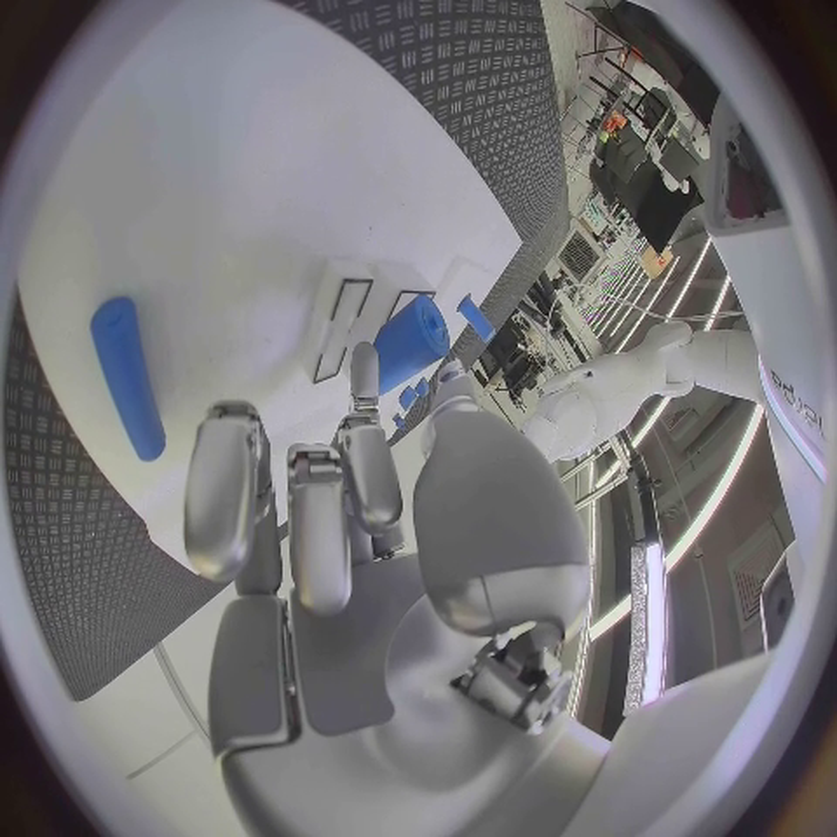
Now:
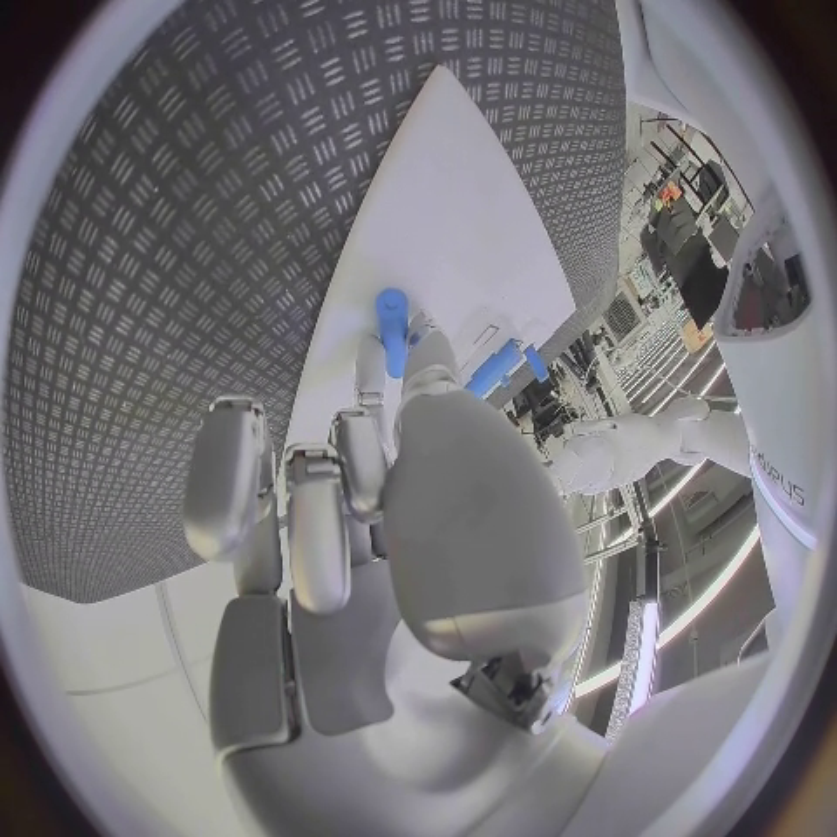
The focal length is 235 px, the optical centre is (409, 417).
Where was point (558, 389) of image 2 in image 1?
[525, 341]
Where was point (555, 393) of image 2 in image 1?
[522, 345]
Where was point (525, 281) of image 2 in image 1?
[421, 203]
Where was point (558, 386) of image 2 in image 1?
[524, 337]
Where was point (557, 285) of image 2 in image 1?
[483, 208]
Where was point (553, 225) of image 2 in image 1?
[440, 104]
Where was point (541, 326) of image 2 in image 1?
[478, 271]
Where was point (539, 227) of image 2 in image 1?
[410, 107]
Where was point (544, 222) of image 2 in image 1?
[418, 97]
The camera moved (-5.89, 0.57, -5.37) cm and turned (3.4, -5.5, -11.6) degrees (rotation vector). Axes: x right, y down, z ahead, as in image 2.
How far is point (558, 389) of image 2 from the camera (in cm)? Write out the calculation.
Match in image 1: (525, 341)
Lens distortion: too large to triangulate
Depth ≈ 153.7 cm
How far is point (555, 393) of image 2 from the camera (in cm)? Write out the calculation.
Match in image 1: (522, 345)
Lens distortion: too large to triangulate
Depth ≈ 154.0 cm
